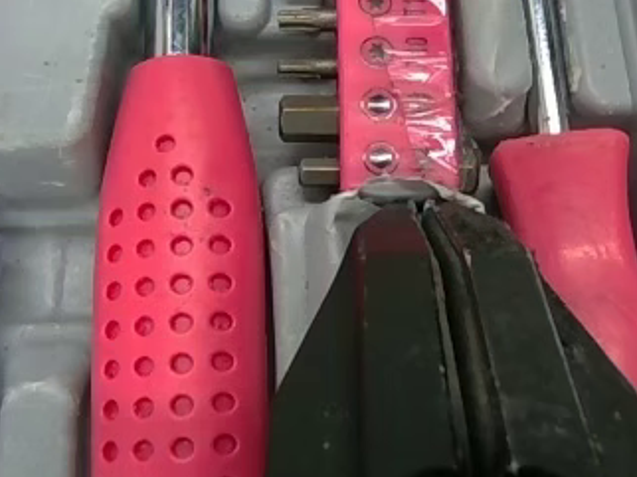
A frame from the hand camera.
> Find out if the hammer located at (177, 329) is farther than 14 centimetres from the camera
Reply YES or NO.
NO.
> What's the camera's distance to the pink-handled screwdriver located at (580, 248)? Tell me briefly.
9.9 centimetres.
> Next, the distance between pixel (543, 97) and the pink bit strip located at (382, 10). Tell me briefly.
2.6 centimetres or so.
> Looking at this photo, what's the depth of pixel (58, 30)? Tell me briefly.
Somewhere near 10.4 centimetres.
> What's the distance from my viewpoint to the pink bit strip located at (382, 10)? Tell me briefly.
10.5 centimetres.
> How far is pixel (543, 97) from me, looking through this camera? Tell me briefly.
10.8 centimetres.
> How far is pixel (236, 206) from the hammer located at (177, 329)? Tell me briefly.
About 1.6 centimetres, straight-line.
